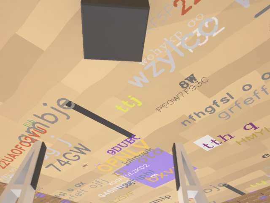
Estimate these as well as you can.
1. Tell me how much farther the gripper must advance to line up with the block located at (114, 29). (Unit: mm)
approximately 90 millimetres
